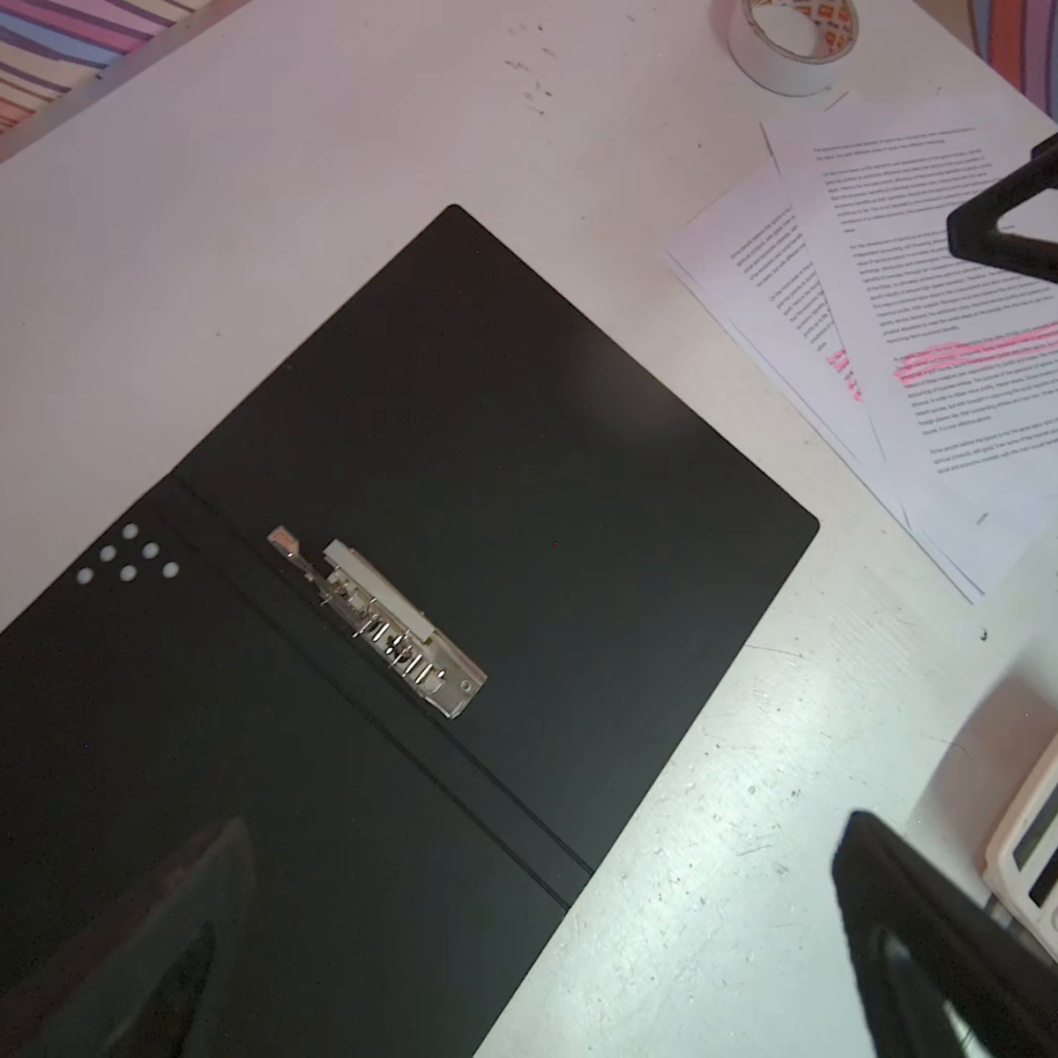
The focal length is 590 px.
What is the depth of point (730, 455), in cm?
37.3
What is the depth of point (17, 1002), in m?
0.060
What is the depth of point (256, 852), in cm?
29.4
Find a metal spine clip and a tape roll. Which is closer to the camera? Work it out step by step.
Metal spine clip: at (436, 670), depth ≈ 32.2 cm
Tape roll: at (789, 38), depth ≈ 44.9 cm
Comparison: 32.2 < 44.9
Answer: metal spine clip
